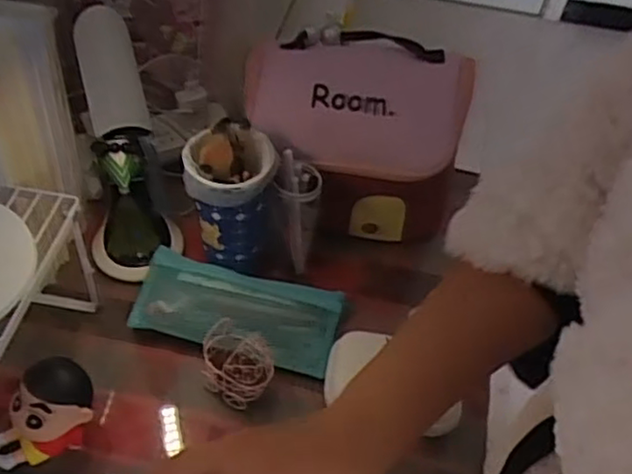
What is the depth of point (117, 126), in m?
0.61
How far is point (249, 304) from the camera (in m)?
0.67
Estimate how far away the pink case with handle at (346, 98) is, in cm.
68.3
